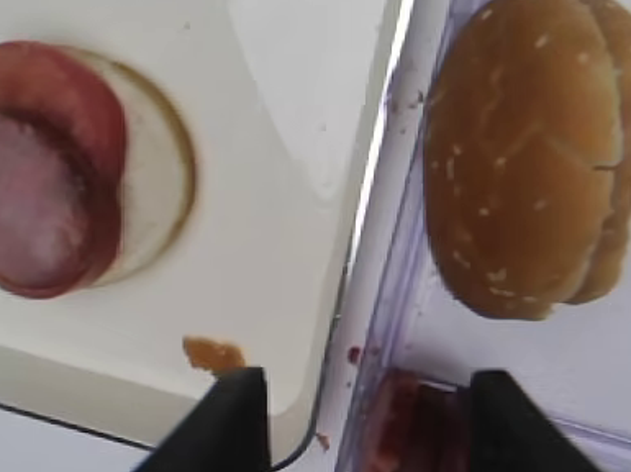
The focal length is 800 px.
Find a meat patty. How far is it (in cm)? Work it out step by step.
Pixel: (35, 215)
Edge pixels: (19, 116), (42, 297)
Size in pixels = √((42 - 19)² + (297 - 116)²) = 182 px
Real size ≈ 6.6 cm
Depth = focal length · real size / size in pixels = 800 · 6.6 / 182 = 29.0 cm
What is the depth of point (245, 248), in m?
0.297
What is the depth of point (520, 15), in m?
0.188
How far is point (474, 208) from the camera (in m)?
0.190
